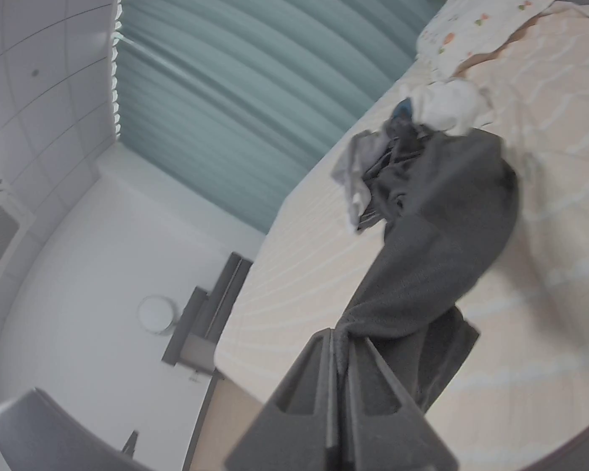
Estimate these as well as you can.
- Quick check: how far is the spot at pixel (206, 300) from the spot at pixel (320, 255) (metres)?
- roughly 2.53m
- So which is further, the spot at pixel (206, 300) or the spot at pixel (167, 133)?
- the spot at pixel (206, 300)
- What's the range from the camera to the spot at pixel (320, 255) (metres)?
- roughly 0.68m
- From this vantage point, how far off is the spot at pixel (247, 84) (metres)?
- roughly 1.56m
- please estimate depth for the spot at pixel (289, 230)
Use metres.
- roughly 1.21m
- Between the spot at pixel (493, 347) and the spot at pixel (158, 168), what's the distance (metres)?
- roughly 3.65m
- From the camera's point of view, is the spot at pixel (158, 168) or the spot at pixel (493, 347) farther away?
- the spot at pixel (158, 168)
